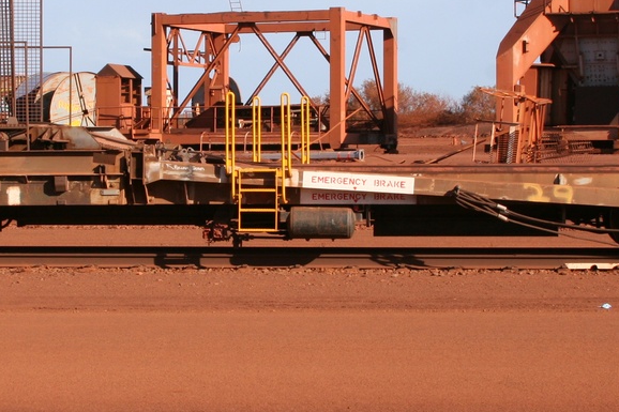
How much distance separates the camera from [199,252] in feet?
48.4

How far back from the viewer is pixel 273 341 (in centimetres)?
895

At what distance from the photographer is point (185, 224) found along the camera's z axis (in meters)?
14.2

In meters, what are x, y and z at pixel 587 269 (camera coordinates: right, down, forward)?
(3.14, 0.71, 13.59)

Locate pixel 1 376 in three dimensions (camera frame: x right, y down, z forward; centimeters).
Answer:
(-205, 113, 782)

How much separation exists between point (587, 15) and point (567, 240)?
60.3 ft

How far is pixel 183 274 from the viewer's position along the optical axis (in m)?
13.1

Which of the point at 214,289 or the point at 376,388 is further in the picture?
the point at 214,289

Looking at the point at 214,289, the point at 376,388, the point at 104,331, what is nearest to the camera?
the point at 376,388

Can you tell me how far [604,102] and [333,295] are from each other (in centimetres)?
2621

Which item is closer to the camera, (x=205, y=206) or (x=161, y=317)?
(x=161, y=317)

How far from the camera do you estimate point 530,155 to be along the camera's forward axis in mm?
26889

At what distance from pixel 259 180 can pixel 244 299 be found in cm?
247

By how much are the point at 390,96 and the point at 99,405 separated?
22417 millimetres

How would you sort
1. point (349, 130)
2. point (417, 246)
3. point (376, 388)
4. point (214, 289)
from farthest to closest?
1. point (349, 130)
2. point (417, 246)
3. point (214, 289)
4. point (376, 388)

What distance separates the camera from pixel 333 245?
16.2 metres

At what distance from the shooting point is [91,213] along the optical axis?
47.7 ft

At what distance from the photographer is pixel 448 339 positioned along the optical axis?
9079 millimetres

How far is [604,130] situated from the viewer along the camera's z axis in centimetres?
3336

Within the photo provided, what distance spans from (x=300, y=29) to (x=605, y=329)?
18471mm

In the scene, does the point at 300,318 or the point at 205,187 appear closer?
the point at 300,318

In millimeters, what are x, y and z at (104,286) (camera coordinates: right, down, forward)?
(-2142, 839, 12285)

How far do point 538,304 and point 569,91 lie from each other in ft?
88.1
